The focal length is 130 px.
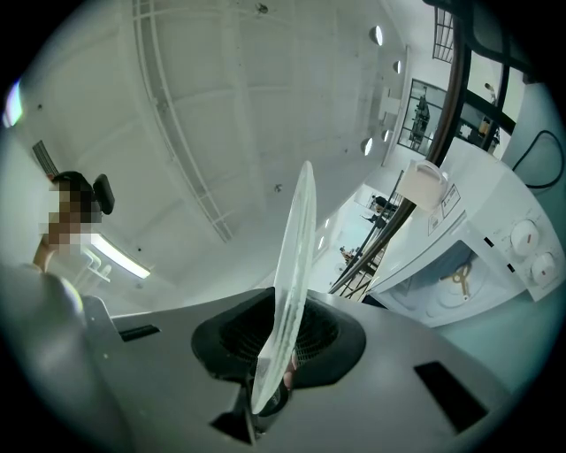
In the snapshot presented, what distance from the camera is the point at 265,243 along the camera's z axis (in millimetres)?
3152

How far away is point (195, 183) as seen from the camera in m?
1.977

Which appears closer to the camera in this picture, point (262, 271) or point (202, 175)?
point (202, 175)

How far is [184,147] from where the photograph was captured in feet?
5.161

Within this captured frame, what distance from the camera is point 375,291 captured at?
31.9cm

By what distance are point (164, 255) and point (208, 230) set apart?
104.6cm

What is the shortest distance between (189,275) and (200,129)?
9.982 feet

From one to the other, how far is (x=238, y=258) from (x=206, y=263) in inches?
31.54

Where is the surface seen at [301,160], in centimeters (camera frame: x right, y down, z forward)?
(47.4, -165.0, 329.9)

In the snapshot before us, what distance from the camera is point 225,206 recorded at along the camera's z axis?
265.3 cm

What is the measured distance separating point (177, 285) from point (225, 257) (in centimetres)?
143.4

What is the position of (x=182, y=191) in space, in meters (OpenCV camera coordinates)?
(-1.681, -0.538, 1.911)

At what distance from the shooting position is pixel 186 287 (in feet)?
8.366

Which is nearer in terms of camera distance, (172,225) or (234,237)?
(172,225)

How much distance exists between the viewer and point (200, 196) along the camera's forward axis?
216.1cm

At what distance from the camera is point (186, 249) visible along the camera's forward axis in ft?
8.102

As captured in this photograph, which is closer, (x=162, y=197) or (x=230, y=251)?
(x=162, y=197)
